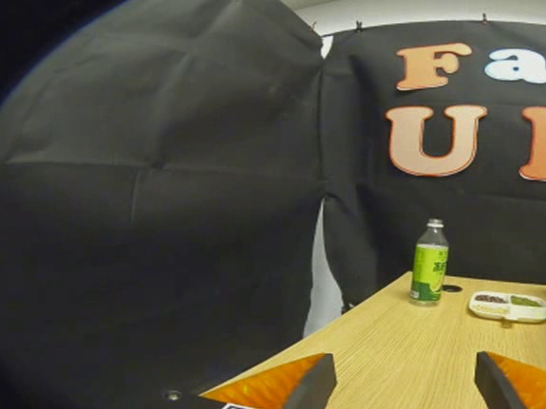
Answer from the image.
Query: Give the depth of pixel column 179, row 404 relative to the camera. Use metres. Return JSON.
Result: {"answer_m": 0.083}
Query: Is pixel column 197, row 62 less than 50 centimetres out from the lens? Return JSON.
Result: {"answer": false}
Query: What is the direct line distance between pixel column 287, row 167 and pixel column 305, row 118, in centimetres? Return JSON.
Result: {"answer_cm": 25.9}
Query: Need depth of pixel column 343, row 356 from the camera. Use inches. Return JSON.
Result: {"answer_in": 14.9}
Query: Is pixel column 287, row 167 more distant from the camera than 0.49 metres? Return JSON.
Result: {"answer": true}
